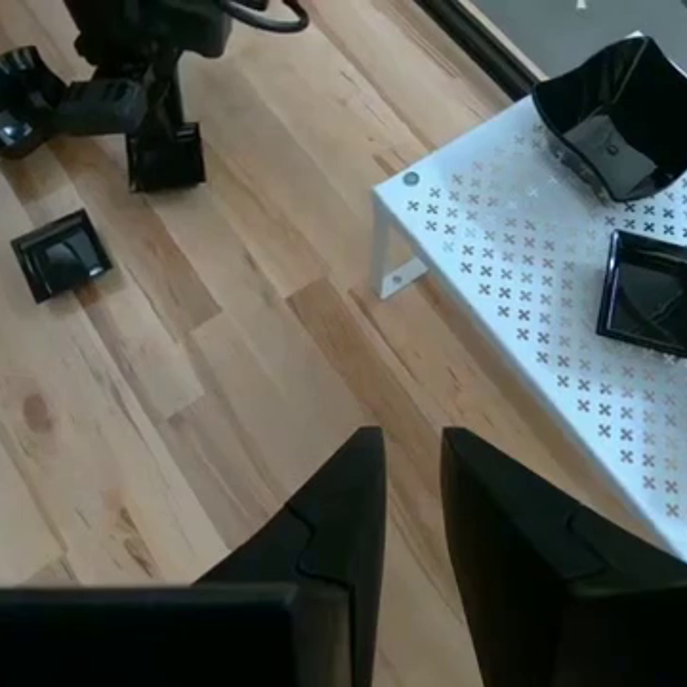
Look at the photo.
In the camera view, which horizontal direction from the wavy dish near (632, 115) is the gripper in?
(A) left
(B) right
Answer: A
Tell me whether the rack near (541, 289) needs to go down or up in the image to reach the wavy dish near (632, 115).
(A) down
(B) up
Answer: B
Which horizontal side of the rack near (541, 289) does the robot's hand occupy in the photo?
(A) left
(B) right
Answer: A
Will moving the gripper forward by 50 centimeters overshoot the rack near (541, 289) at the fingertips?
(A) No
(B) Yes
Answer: B
